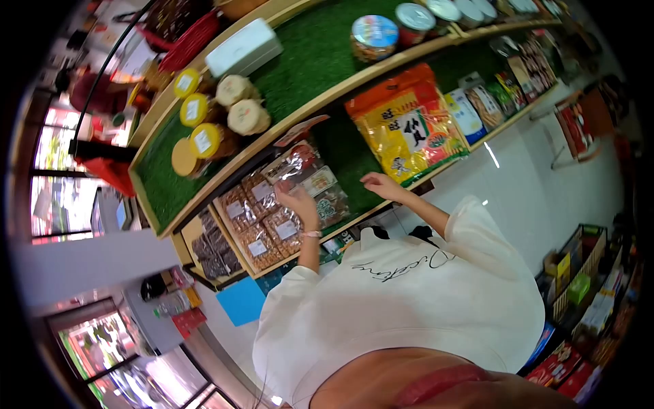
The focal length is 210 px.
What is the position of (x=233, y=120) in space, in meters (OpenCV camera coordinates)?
(-0.196, -0.168, 0.358)

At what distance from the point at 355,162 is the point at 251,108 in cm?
53.7

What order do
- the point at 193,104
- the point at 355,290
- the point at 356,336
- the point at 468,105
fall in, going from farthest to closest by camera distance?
the point at 468,105
the point at 193,104
the point at 355,290
the point at 356,336

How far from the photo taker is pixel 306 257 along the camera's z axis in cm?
51.6

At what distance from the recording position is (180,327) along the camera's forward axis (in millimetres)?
1584

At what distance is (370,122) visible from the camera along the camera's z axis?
74.9cm

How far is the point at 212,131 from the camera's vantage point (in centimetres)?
35.0

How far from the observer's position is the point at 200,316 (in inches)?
69.05

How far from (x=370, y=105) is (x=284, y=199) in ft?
1.583

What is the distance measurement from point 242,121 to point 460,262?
443 mm

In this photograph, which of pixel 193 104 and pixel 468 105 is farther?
pixel 468 105

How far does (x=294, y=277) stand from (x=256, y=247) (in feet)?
1.636

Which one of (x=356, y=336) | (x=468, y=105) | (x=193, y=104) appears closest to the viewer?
(x=356, y=336)

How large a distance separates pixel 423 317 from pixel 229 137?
47.2cm

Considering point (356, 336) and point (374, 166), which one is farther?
point (374, 166)

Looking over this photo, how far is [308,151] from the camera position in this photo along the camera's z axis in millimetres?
762

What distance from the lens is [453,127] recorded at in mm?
705

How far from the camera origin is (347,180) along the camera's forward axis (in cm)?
84.9

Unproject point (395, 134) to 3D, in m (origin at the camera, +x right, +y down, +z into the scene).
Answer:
(0.244, -0.269, 0.742)

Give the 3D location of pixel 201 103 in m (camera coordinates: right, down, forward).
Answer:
(-0.271, -0.211, 0.334)

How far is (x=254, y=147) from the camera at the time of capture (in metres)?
0.473

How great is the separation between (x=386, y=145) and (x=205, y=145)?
0.634 meters
